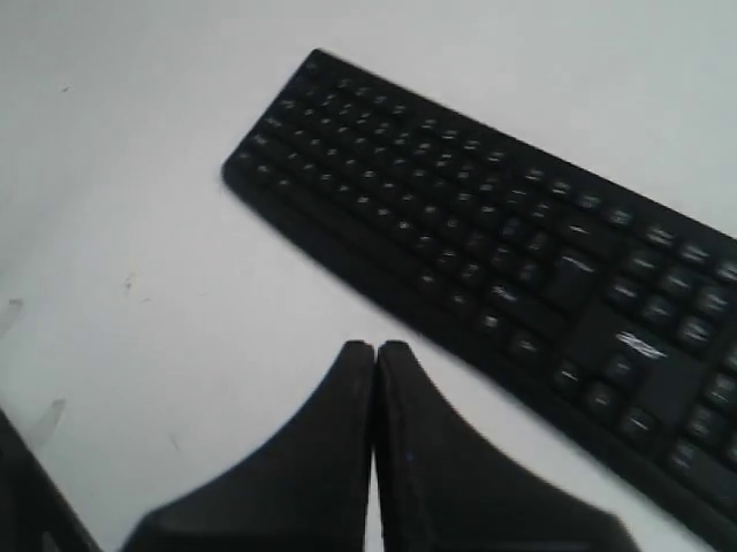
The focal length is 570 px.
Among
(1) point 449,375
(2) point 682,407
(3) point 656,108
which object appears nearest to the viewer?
(2) point 682,407

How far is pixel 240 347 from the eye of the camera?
40.2 cm

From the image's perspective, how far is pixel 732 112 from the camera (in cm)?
35.8

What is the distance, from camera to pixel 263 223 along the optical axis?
439 millimetres

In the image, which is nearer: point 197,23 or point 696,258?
point 696,258

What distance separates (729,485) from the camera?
26.5 cm

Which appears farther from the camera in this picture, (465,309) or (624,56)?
(624,56)

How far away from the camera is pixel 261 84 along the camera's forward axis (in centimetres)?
49.7

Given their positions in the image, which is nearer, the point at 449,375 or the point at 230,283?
the point at 449,375

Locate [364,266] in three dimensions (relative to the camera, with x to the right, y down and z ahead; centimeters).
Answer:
(-0.2, 0.9, 38.1)

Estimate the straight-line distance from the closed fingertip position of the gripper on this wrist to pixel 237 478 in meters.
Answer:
0.06

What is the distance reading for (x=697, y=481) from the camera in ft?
0.89

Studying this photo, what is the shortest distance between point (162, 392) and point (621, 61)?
39.7 cm

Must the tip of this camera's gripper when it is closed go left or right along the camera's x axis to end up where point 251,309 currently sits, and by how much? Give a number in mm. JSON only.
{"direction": "left", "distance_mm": 86}

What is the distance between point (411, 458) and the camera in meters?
0.07

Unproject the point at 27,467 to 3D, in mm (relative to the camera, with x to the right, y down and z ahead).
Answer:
(-241, 152, 406)

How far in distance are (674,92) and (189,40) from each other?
42.2 centimetres

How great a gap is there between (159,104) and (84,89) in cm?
10.3

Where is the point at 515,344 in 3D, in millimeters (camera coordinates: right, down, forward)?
(84, 52, 322)

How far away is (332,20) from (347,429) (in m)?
0.48

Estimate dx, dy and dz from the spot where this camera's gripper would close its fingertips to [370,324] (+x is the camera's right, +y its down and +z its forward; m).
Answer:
(0.000, 0.014, 0.258)

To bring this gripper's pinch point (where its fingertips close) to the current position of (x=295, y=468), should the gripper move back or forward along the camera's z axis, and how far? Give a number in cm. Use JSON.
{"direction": "back", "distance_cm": 5.2}

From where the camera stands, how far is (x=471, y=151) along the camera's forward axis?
1.251 ft

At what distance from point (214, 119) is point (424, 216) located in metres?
0.23

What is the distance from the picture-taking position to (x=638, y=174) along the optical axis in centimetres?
36.1

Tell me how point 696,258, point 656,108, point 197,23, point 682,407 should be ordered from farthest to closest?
point 197,23, point 656,108, point 696,258, point 682,407

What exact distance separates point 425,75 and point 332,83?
0.242ft
